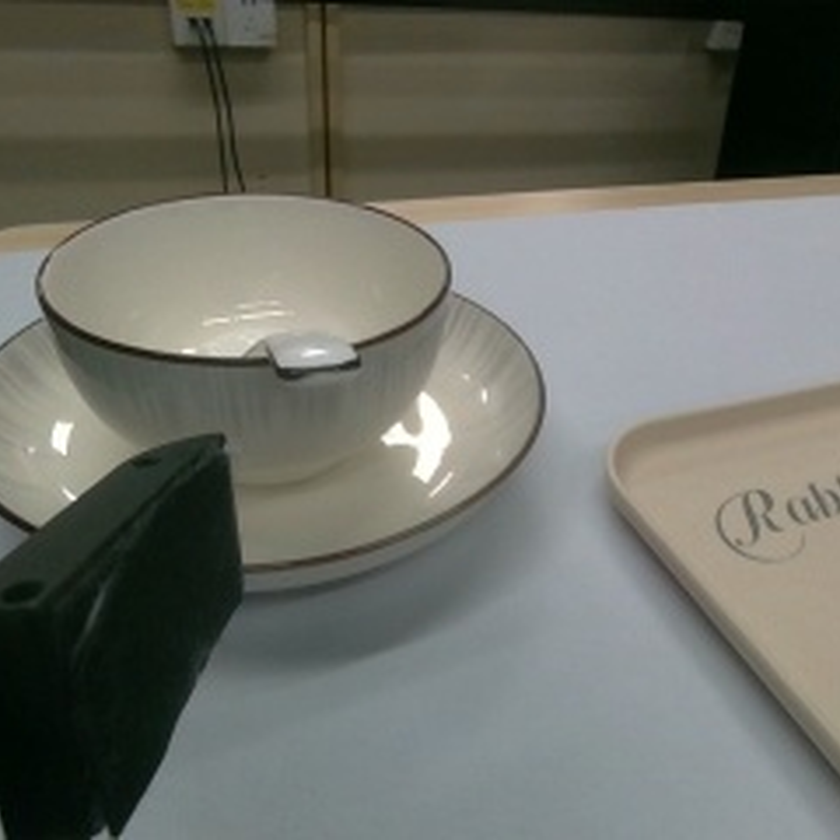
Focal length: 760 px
Should a person facing the camera turn left to look at the bowl at (243,309)?
Answer: no
What sign is the tray at (747,481)'s horizontal offset from centre if leftward counts as positive, negative or positive?
Answer: negative
